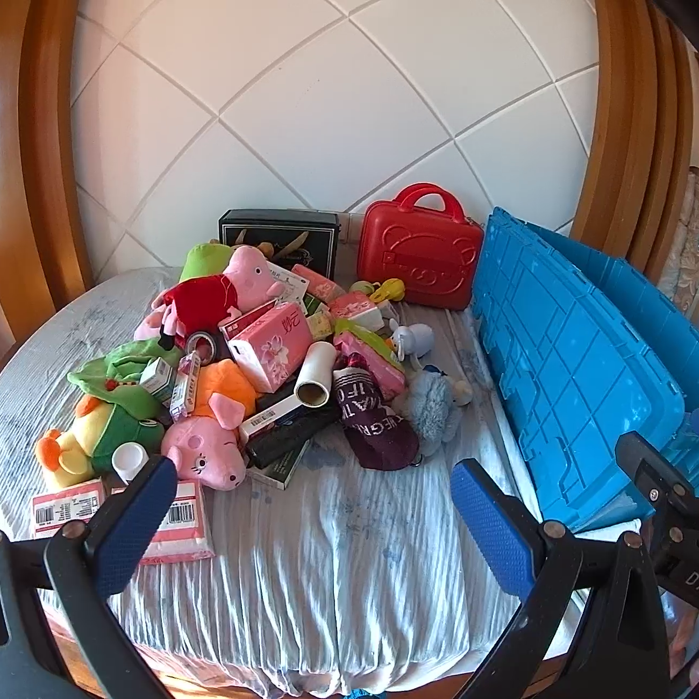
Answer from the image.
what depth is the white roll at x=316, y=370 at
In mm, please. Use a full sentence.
From where the picture was taken, the white roll at x=316, y=370 is about 443 millimetres away.
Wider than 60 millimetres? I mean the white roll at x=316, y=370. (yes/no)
No
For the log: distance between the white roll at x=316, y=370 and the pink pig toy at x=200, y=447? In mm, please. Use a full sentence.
The white roll at x=316, y=370 and the pink pig toy at x=200, y=447 are 182 millimetres apart.
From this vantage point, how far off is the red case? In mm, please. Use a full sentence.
The camera sees the red case at a depth of 683 millimetres.
